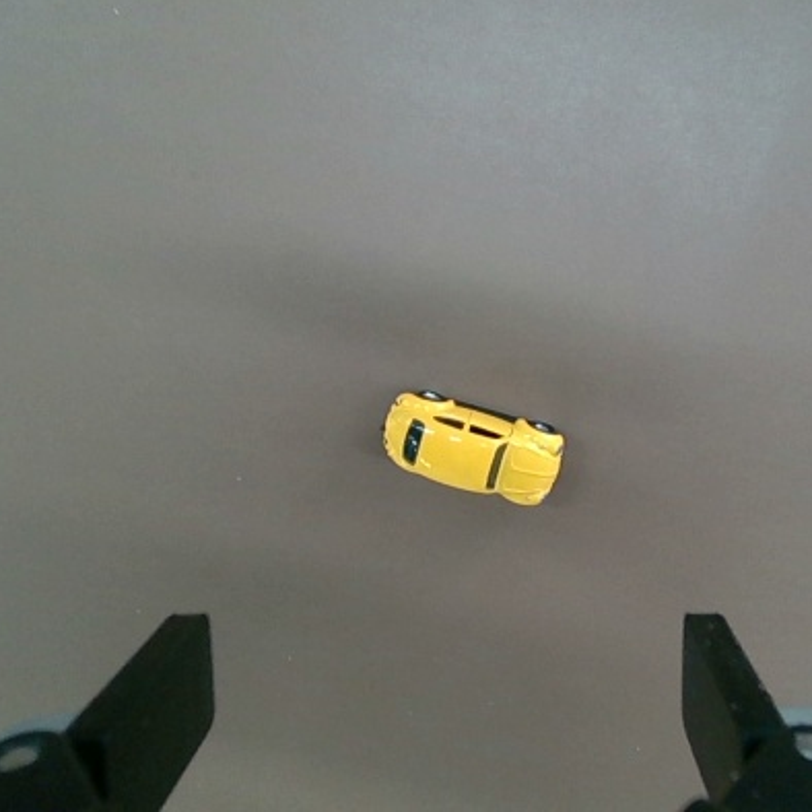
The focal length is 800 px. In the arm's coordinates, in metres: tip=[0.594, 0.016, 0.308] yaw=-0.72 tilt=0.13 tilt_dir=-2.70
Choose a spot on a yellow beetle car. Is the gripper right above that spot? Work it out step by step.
Yellow beetle car: pixel (464, 446)
Where the gripper would land: (511, 319)
Offset right in the picture ~ -0.026 m
Offset up in the picture ~ -0.065 m
Picture right, in the arm's axes = (cos(yaw), sin(yaw)) = (cos(-0.72), sin(-0.72)) = (0.752, -0.659)
Picture up, in the arm's axes = (-sin(yaw), cos(yaw)) = (0.659, 0.752)
Move = offset right * picture right + offset up * picture up = -0.026 * (0.752, -0.659) + (-0.065) * (0.659, 0.752) = (-0.062, -0.032) m
Target = tip + move = (0.594, 0.016) + (-0.062, -0.032) = (0.532, -0.016) m
Distance to move = sqrt((-0.062)**2 + (-0.032)**2) = 0.070 m
Lined up (within 0.02 m)? 0.070 >= 0.02, so no
